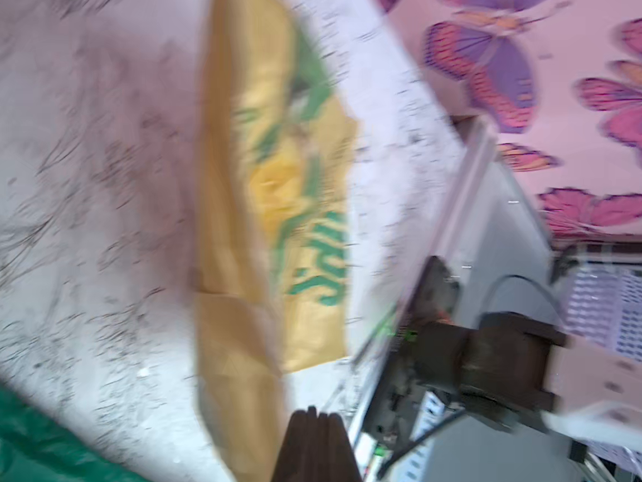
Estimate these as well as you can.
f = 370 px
Under 1300 mm from the camera, pixel (x=594, y=471)?
1) No
2) Yes
=> 2
Which is the more faraway one, pixel (x=469, y=365) or pixel (x=153, y=98)?
1) pixel (x=469, y=365)
2) pixel (x=153, y=98)
=> 1
Say the depth of pixel (x=634, y=329).
1) 577 mm
2) 1264 mm
=> 1
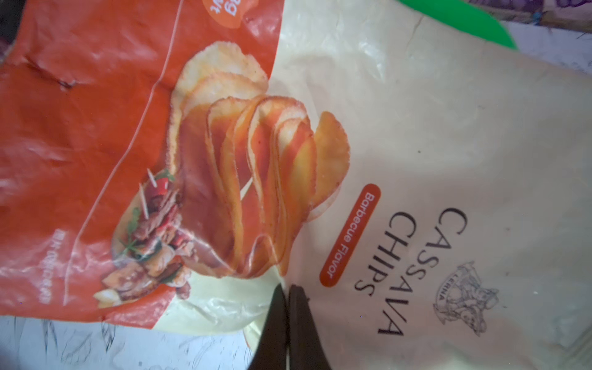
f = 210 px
Under 63 mm from the camera, pixel (x=299, y=288)?
1) Yes
2) No
=> 2
Say the depth of pixel (x=312, y=325).
1) 81 mm
2) 38 mm
=> 1
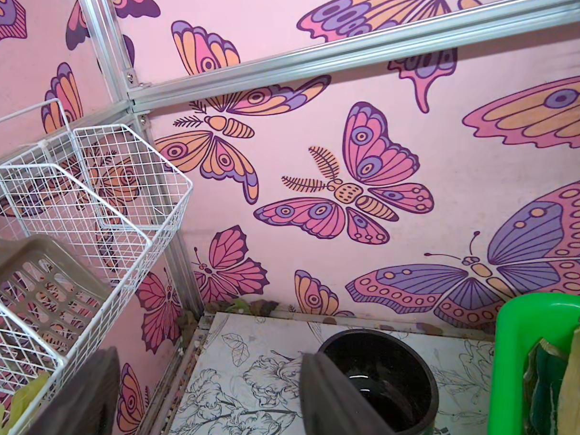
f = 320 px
Under 1000 mm from the camera, pixel (x=108, y=39)?
1) No
2) Yes
=> 2
Say the depth of pixel (x=158, y=185).
1) 318 mm
2) 1400 mm
3) 854 mm
4) 521 mm
=> 4
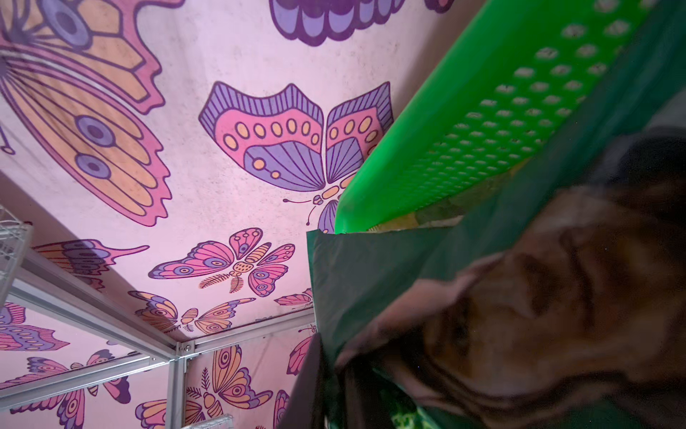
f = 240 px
Under 500 mm from the camera, pixel (x=114, y=319)?
1) No
2) Yes
=> 2
Say the depth of pixel (x=551, y=76).
1) 50 mm
2) 96 mm
3) 14 mm
4) 26 mm
=> 2
